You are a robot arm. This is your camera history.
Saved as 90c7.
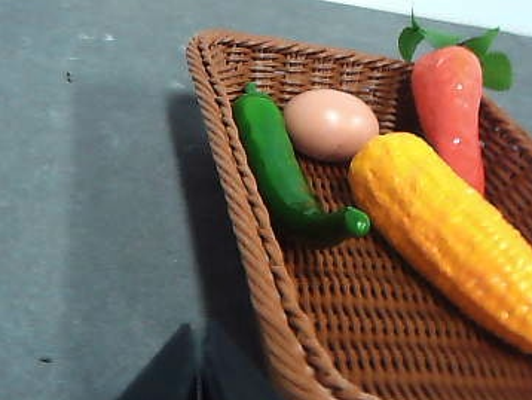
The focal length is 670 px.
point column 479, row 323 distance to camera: 33.0 centimeters
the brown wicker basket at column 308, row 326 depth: 21.7 centimeters
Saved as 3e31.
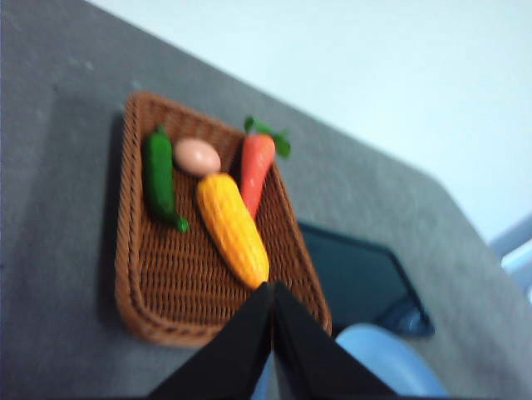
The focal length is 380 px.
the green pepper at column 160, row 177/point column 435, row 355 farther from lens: point column 435, row 355
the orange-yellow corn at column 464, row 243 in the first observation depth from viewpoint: 31.8 centimeters
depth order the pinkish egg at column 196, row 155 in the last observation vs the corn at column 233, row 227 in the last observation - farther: the pinkish egg
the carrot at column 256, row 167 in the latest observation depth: 45.8 centimeters
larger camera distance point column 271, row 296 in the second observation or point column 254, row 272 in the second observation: point column 254, row 272 in the second observation
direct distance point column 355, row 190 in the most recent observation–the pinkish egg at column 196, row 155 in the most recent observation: 40.8 centimeters
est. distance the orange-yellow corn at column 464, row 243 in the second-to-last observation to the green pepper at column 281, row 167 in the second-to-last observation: 9.5 centimeters
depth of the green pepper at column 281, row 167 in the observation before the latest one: 35.2 centimeters
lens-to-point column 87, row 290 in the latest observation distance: 30.4 centimeters
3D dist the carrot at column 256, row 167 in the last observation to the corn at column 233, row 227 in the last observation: 10.6 centimeters
